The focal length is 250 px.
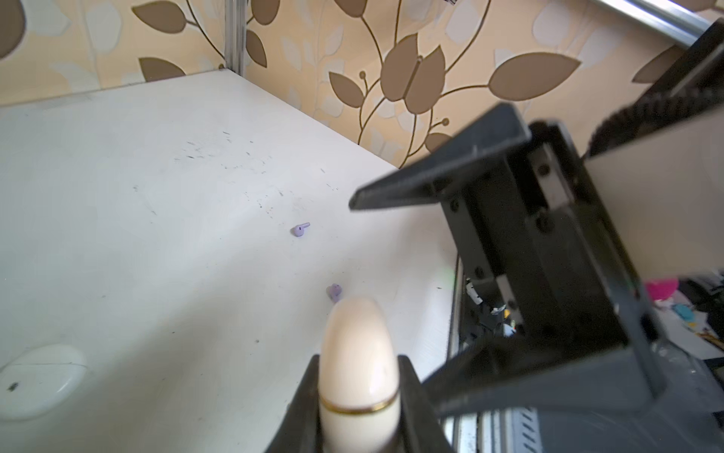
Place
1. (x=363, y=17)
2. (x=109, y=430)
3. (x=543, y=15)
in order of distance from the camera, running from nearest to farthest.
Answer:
(x=109, y=430) < (x=543, y=15) < (x=363, y=17)

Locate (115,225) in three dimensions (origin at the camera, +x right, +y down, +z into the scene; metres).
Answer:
(-0.298, -0.002, 0.304)

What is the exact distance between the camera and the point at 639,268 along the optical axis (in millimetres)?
102

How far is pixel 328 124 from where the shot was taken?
0.726 metres

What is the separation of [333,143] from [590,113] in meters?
0.535

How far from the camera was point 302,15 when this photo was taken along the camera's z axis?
604 millimetres

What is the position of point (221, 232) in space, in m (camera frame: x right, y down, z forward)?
(-0.193, 0.008, 0.346)

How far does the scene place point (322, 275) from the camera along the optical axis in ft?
1.173

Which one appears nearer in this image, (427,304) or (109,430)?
(109,430)

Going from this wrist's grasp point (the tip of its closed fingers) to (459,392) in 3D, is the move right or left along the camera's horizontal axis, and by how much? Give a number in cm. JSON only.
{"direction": "right", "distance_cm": 3.6}

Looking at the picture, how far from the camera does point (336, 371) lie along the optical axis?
63 millimetres

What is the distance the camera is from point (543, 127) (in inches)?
4.60

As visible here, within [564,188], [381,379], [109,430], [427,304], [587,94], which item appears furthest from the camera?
[587,94]

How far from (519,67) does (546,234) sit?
551 mm

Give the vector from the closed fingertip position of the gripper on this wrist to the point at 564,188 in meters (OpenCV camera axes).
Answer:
(0.092, -0.067, 0.019)

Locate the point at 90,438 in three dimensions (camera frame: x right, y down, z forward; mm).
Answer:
(-207, 151, 192)

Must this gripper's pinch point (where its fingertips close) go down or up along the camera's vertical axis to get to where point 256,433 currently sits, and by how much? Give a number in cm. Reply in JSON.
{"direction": "down", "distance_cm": 12.3}

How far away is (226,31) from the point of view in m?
0.652

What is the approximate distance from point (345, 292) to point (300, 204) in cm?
16.9

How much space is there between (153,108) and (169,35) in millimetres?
194

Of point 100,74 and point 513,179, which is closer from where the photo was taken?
point 513,179

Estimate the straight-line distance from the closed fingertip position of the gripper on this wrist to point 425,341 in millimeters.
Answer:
284

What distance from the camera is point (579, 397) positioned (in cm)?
8.5

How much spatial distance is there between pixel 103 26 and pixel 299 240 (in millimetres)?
498

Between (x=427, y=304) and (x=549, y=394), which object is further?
(x=427, y=304)

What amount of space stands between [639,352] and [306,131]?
61.3 centimetres

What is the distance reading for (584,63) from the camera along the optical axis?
467 mm
